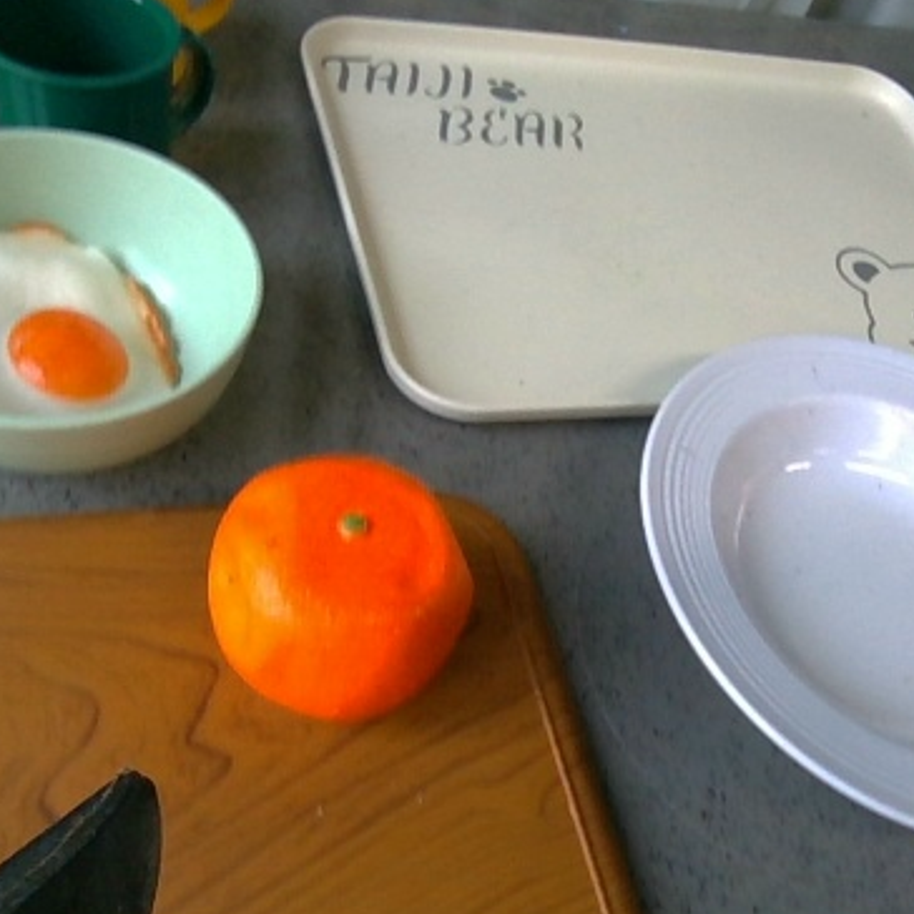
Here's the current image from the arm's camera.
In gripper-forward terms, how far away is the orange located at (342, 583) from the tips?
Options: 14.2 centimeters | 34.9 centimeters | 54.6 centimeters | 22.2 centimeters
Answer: 14.2 centimeters
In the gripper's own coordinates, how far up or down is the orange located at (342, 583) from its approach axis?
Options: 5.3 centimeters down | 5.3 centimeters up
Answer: 5.3 centimeters down
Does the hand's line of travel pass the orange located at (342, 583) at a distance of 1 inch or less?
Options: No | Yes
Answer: No
